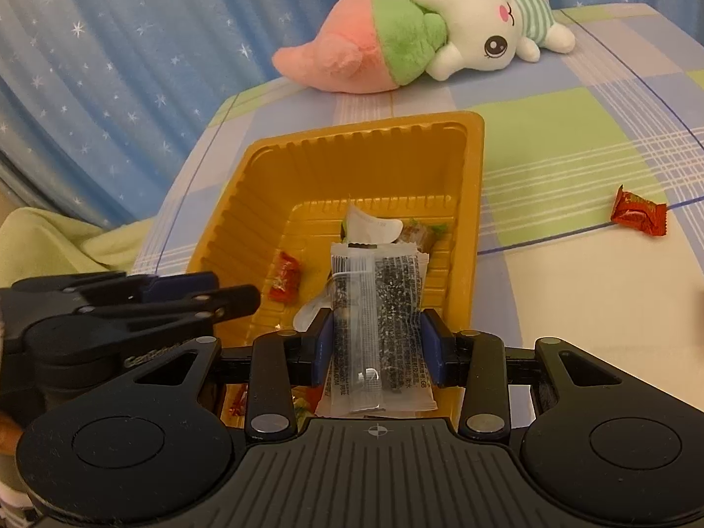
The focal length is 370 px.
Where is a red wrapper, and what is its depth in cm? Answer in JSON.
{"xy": [283, 289], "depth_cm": 28.0}
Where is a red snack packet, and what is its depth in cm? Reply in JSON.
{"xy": [633, 211], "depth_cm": 21.6}
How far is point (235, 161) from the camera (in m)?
0.46
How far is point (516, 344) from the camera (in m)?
0.21
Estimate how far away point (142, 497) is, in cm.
3.3
